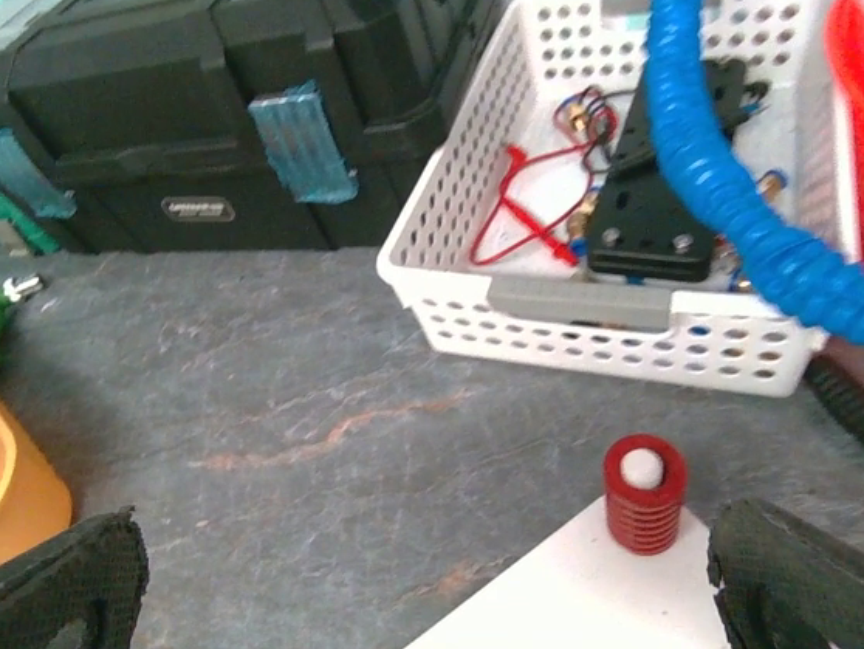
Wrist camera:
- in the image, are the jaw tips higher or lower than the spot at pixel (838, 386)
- Lower.
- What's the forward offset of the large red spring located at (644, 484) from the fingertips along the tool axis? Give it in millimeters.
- ~100 millimeters.
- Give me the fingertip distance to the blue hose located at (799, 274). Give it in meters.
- ~0.185 meters.
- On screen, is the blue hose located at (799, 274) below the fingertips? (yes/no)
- No.
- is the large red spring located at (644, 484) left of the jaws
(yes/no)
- No.
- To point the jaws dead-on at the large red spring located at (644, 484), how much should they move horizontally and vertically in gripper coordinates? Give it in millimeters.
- Right 84 millimeters, down 75 millimeters.
